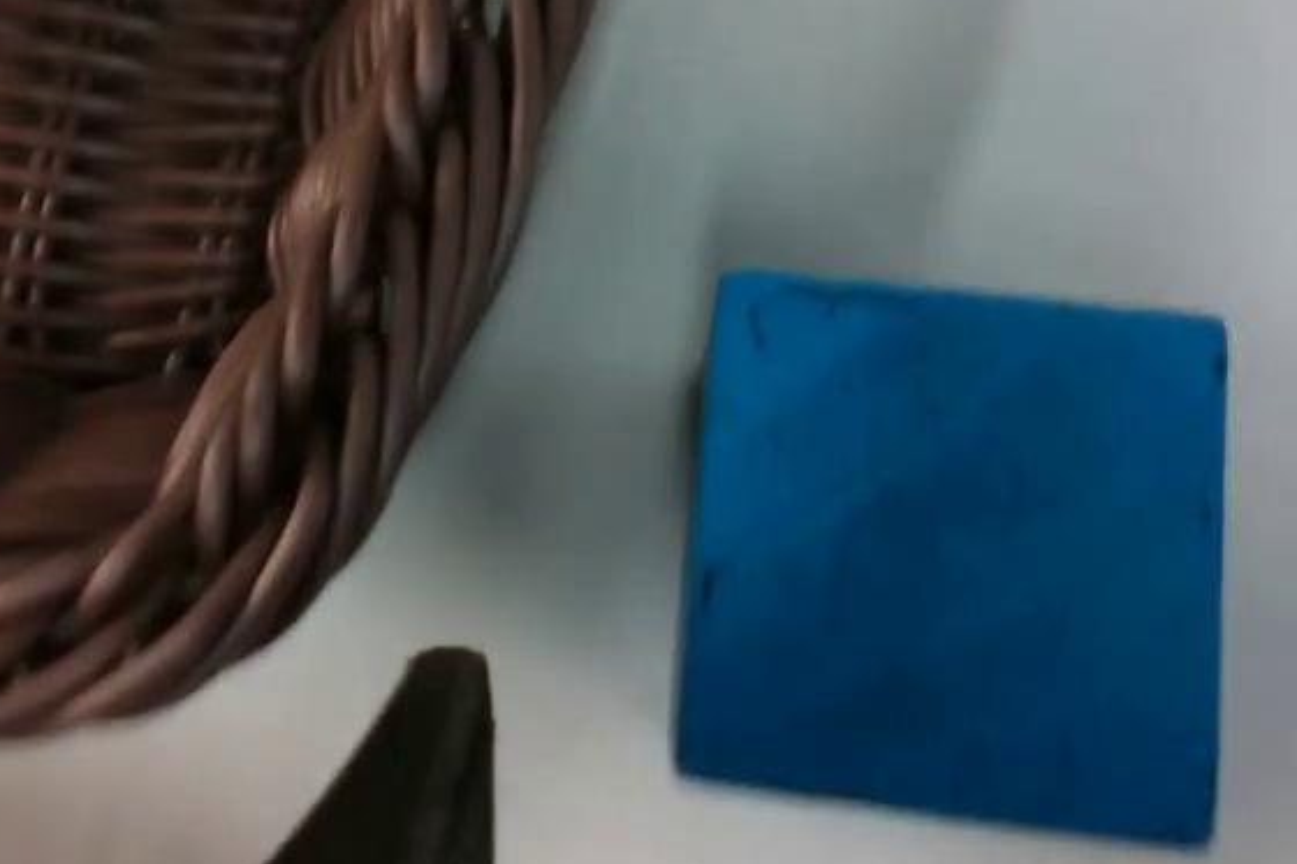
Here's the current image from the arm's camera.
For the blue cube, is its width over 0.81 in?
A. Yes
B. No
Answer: A
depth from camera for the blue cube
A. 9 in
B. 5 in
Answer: B
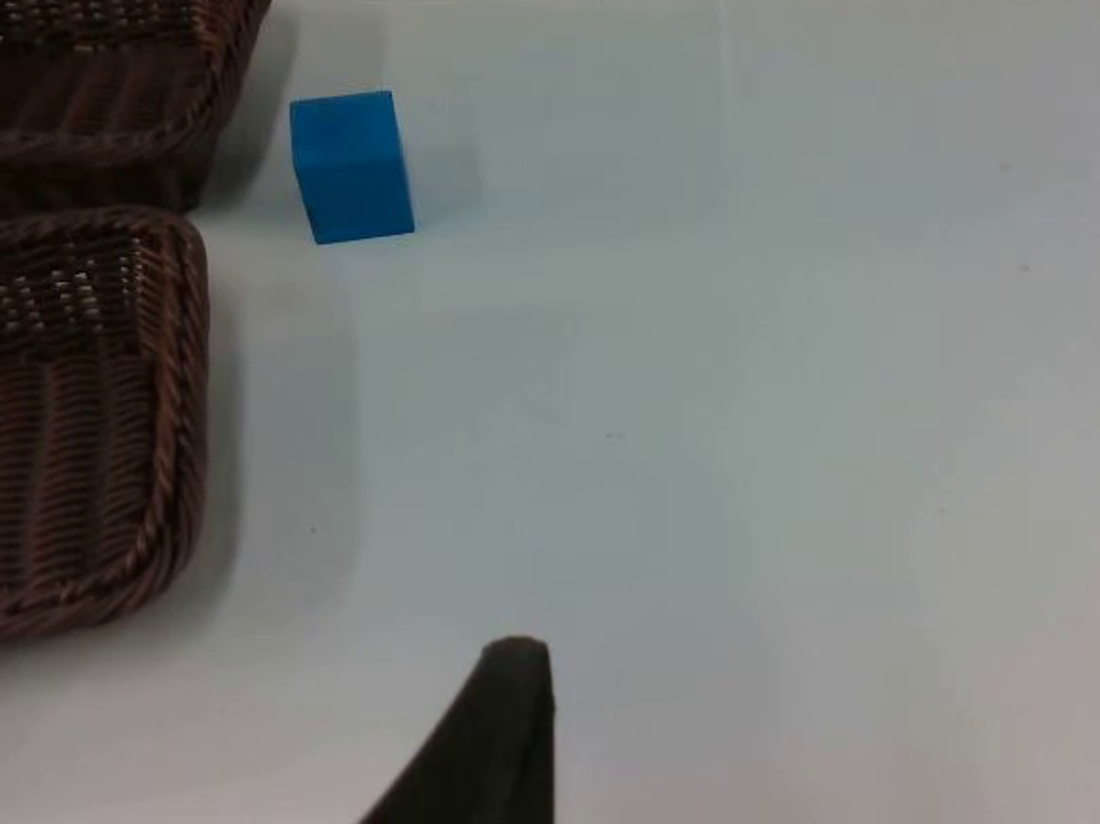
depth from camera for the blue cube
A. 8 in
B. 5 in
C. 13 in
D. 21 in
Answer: D
